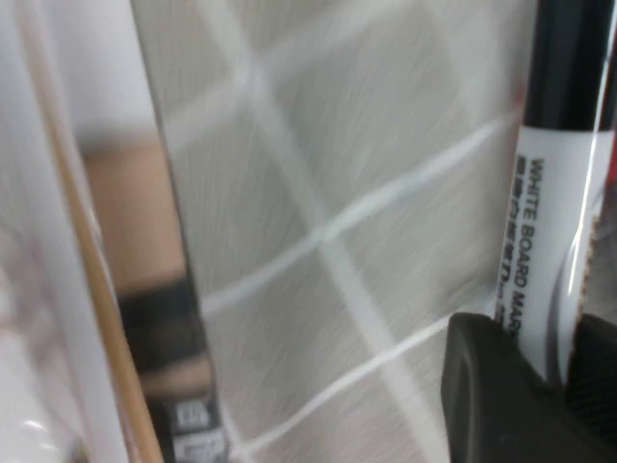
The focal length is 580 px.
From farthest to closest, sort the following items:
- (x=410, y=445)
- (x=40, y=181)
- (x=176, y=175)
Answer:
(x=410, y=445), (x=176, y=175), (x=40, y=181)

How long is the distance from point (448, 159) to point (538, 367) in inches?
2.71

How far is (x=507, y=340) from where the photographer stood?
0.330ft

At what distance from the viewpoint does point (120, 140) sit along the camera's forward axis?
0.492 ft

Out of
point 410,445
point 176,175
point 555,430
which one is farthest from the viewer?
point 410,445

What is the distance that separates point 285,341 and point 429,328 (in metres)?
0.042

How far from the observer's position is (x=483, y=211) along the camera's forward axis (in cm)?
16.5

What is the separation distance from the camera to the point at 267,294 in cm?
16.7

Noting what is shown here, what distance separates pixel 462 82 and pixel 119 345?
114mm

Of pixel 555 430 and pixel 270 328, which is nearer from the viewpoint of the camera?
pixel 555 430

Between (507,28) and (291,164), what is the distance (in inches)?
2.56

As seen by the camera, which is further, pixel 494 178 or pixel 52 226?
pixel 494 178

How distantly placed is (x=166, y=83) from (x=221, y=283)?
5.6cm

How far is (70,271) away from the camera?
143 millimetres

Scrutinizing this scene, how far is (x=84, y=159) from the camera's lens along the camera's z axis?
0.150 meters

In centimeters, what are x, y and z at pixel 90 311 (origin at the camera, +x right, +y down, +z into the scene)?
(-5.3, 1.8, 14.7)

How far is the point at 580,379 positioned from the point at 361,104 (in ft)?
0.278

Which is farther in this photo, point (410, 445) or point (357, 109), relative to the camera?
point (410, 445)

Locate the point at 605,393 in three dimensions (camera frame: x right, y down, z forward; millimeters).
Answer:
(51, 26, 99)

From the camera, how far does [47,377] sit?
5.39 inches

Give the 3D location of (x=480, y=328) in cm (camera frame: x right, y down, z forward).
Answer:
(3.2, 1.6, 10.6)

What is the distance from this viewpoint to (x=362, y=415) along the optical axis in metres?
0.175

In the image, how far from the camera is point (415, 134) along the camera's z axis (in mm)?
158
